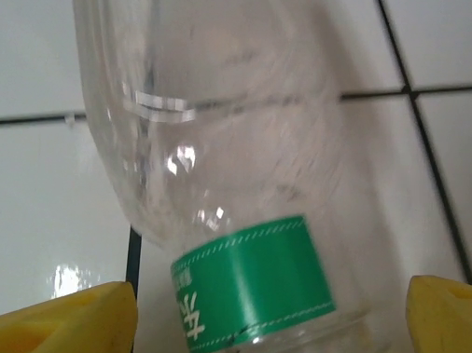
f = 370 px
From this vantage point, how far off is the green-and-white label at (254, 283)?

2.6 inches.

will need to grip the green-and-white label at (254, 283), how wide is it

0.7 inches.

Guess the length of the green-and-white label at (254, 283).

1.1 inches.

